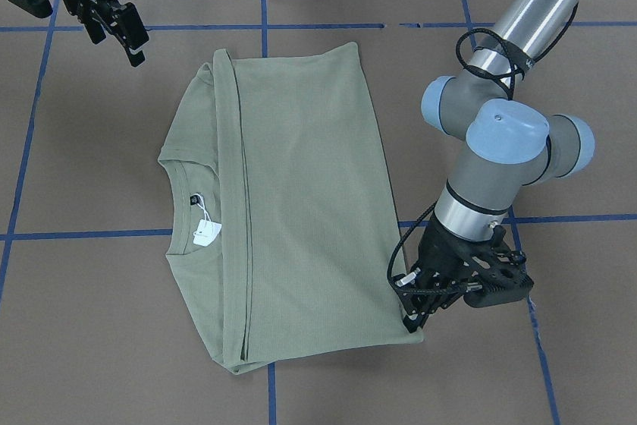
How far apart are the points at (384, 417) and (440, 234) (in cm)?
29.7
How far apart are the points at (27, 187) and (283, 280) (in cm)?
43.9
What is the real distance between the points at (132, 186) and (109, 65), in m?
0.24
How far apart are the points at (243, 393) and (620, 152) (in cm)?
75.2
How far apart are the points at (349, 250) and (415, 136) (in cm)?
24.2
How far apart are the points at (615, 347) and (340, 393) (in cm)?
41.8
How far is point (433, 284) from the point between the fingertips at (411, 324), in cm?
10.2
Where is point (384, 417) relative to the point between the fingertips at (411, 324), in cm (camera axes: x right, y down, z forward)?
-3.7, 13.1, 0.3
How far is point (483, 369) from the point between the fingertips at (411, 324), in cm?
13.9
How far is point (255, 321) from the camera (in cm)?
76.5
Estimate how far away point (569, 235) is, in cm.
84.8
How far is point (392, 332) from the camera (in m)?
0.77
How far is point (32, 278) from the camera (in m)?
0.78
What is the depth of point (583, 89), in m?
0.97
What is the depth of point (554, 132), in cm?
59.6
